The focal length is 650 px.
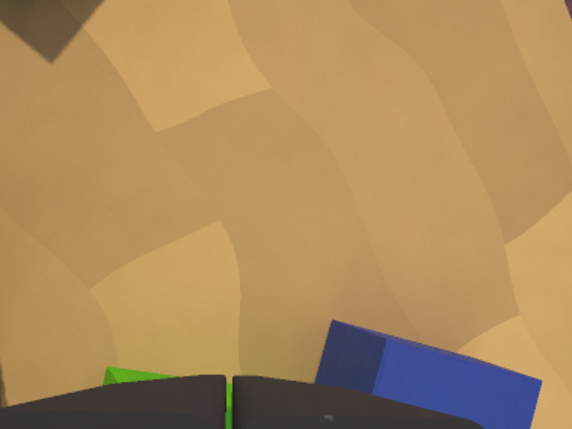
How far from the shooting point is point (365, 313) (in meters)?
0.186

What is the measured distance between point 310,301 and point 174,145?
0.184 feet

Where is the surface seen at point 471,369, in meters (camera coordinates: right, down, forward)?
(0.046, 0.039, 0.166)

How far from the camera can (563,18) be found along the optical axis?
0.213m

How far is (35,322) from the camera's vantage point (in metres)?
0.148

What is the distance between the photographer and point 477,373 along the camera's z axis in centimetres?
16.7

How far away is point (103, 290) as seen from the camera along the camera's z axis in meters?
0.154

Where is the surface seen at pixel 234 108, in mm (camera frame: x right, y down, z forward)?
(-13, -27, 168)

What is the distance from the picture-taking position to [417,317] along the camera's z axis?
193 millimetres

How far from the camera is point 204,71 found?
0.538ft

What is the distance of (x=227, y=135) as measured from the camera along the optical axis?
0.167m

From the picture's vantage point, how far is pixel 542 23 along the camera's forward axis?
0.210 m

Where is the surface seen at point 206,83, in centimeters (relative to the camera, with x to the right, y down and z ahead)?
(-2.0, -3.3, 16.4)
